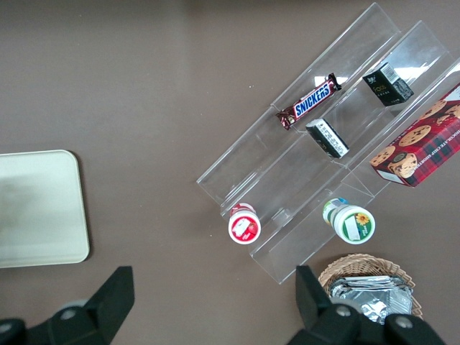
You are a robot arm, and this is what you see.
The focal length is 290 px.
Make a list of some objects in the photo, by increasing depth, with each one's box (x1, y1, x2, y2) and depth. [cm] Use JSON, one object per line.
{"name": "white green-labeled cup", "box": [323, 198, 375, 244], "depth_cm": 38.0}
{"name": "white red-labeled cup", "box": [229, 203, 261, 244], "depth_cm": 43.4}
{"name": "small black box", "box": [363, 63, 414, 106], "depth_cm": 45.6}
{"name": "chocolate bar", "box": [306, 119, 349, 158], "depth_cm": 45.7}
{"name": "chocolate bar", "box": [276, 73, 341, 130], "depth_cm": 53.1}
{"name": "wicker basket", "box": [318, 254, 423, 318], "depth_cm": 62.4}
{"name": "clear plastic organizer", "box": [198, 4, 454, 283], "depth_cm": 62.4}

